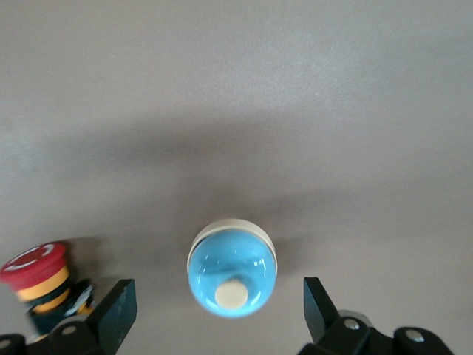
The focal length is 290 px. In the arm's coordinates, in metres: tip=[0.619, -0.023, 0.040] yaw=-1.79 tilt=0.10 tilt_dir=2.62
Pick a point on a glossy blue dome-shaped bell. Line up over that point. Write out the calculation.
Glossy blue dome-shaped bell: at (232, 264)
Spot straight below the gripper: (220, 274)
Offset right in the image: about 0.007 m
Offset up in the image: about 0.005 m
Image right, in the arm's axes = (cos(yaw), sin(yaw)) = (cos(-1.79), sin(-1.79)) = (-0.217, -0.976)
Image up, in the arm's axes = (-sin(yaw), cos(yaw)) = (0.976, -0.217)
Move = offset right * image right + offset up * image up = 0.007 * (-0.217, -0.976) + 0.005 * (0.976, -0.217) = (0.003, -0.008) m
New position = tip + move = (0.619, -0.023) + (0.003, -0.008) = (0.622, -0.031) m
Length of the move = sqrt(0.003^2 + (-0.008)^2) = 0.009 m
Lined up before moving (within 0.02 m)? 0.009 < 0.02, so yes
